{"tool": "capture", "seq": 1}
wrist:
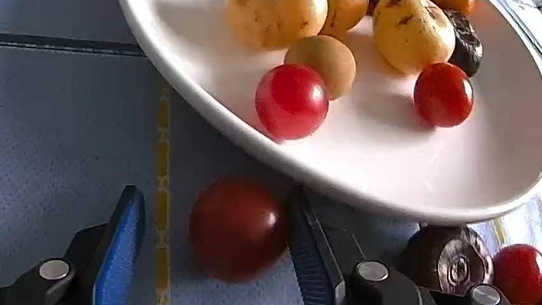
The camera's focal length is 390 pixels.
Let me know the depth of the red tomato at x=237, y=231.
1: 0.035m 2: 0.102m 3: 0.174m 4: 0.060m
2
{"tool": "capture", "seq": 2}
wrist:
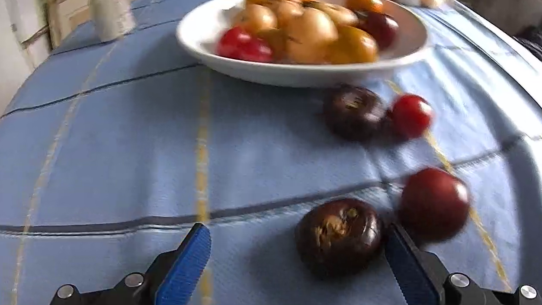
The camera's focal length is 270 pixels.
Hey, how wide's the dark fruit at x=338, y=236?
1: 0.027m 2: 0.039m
2
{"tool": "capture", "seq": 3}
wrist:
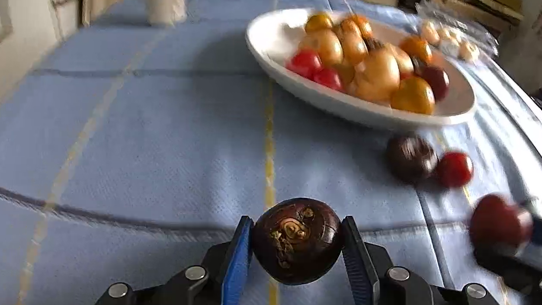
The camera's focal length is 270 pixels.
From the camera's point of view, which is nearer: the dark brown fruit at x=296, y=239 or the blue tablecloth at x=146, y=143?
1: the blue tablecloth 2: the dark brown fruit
2
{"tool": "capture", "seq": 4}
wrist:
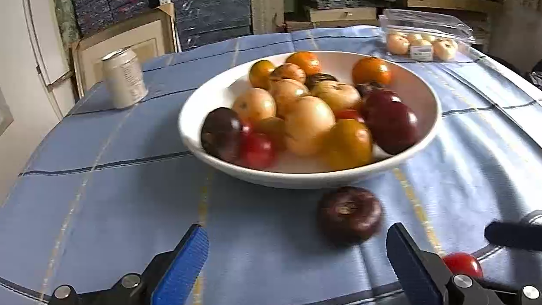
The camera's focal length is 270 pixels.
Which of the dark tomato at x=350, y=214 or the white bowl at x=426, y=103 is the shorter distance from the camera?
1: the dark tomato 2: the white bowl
1
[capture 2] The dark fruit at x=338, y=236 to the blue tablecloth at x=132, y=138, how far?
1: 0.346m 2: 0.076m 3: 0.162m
3
